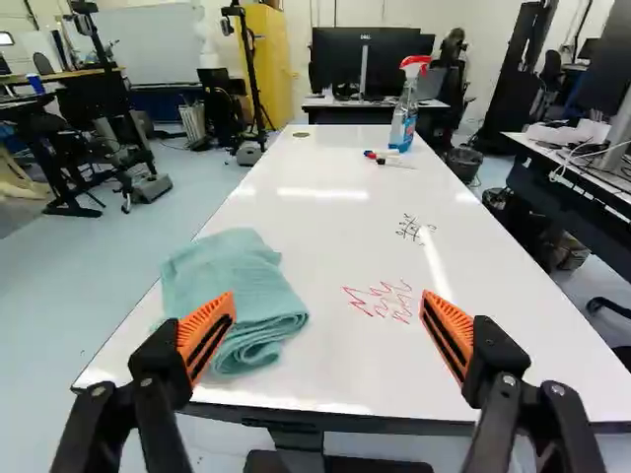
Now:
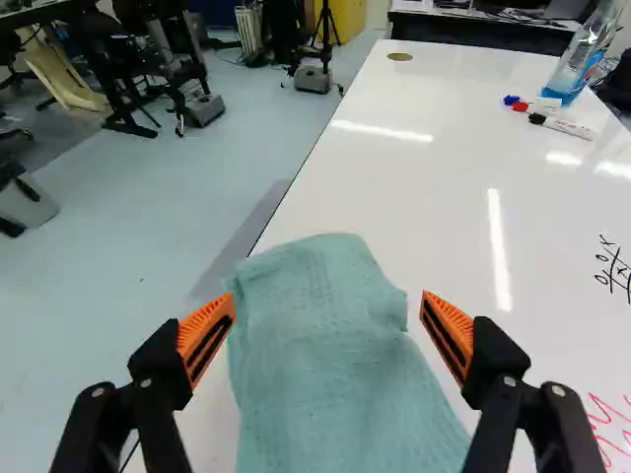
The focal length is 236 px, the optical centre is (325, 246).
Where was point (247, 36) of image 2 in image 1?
[192, 128]
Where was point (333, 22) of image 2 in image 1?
[266, 114]
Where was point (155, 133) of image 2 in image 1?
[99, 212]
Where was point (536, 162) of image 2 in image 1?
[376, 184]
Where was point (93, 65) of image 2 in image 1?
[38, 158]
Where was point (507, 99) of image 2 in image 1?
[365, 152]
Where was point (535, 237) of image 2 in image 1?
[364, 219]
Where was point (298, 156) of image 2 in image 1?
hidden
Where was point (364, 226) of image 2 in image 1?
[259, 226]
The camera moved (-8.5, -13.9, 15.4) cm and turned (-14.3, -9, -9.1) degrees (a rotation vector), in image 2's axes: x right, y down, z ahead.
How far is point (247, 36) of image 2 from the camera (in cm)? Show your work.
Same point in image 1: (192, 128)
Lens distortion: small
Without the rotation = (192, 128) rotated by (14.3, 9, 9.1) degrees = (245, 35)
Parallax in x = 245 - 247 = -2 px, too small to triangulate
Depth by eye ≈ 285.6 cm
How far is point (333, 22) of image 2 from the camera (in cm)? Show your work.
Same point in image 1: (266, 114)
Lens distortion: small
Without the rotation = (266, 114) rotated by (14.3, 9, 9.1) degrees = (327, 20)
Parallax in x = 327 - 333 = -6 px, too small to triangulate
Depth by eye ≈ 308.4 cm
